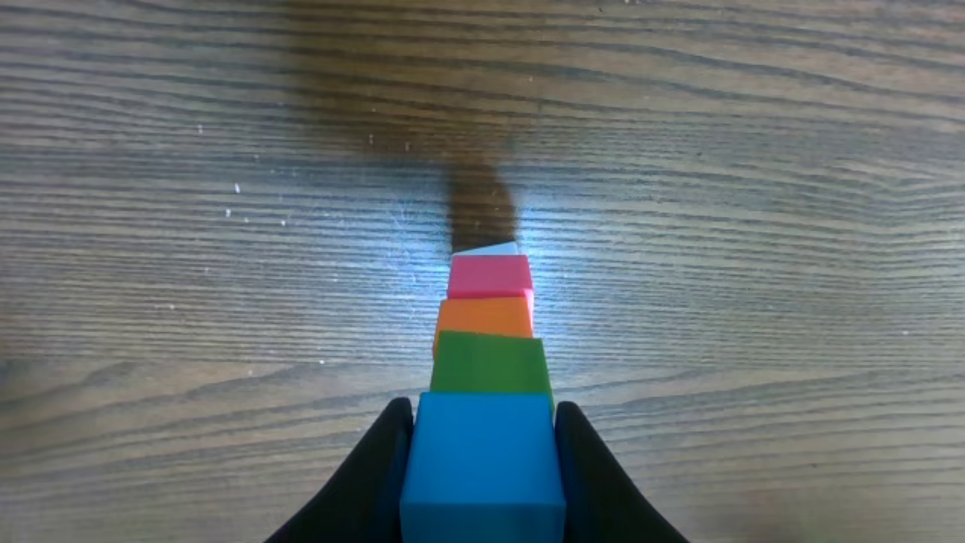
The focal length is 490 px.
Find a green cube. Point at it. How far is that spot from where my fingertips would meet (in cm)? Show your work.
Where the fingertips would meet: pixel (485, 423), depth ≈ 9.8 cm
Green cube: pixel (487, 362), depth ≈ 11.6 cm
Forward = object depth - fingertip depth = 11.6 - 9.8 = 1.8 cm
Right of the fingertips ≈ 0.1 cm
Down from the fingertips ≈ -0.9 cm
Distance = sqrt(forward^2 + right^2 + down^2) = sqrt(1.8^2 + 0.1^2 + (-0.9)^2) = 2.0 cm
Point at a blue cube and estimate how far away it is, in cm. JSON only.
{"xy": [484, 487], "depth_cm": 8.0}
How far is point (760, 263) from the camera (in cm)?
20.3
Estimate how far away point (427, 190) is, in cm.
18.6
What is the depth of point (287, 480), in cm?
24.8
